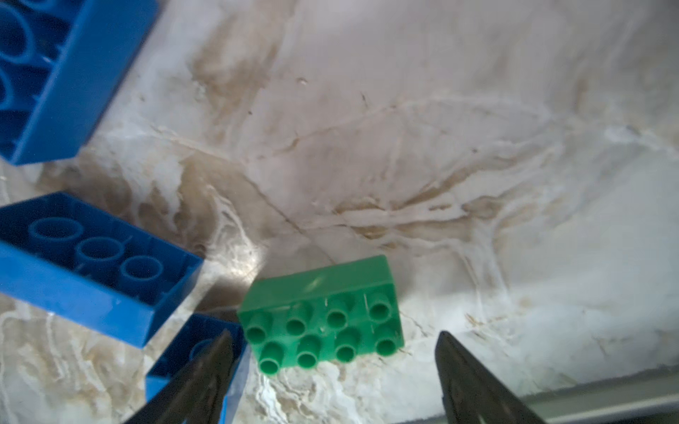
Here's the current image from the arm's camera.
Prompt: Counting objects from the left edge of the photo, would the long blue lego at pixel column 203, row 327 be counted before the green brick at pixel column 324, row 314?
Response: Yes.

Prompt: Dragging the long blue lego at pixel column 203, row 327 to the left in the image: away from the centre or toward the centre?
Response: Away from the centre.

